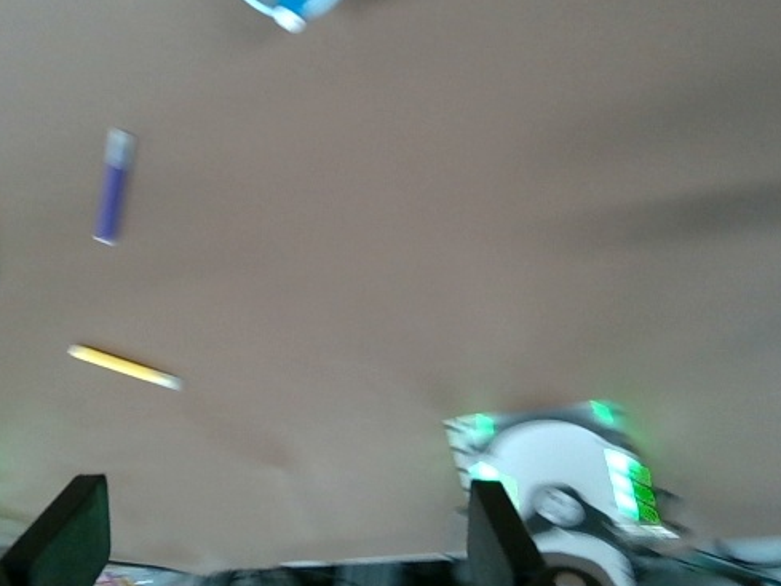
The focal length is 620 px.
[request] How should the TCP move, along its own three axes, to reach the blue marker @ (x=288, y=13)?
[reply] left 20 mm, up 204 mm and forward 290 mm
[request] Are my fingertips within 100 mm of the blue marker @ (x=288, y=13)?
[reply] no
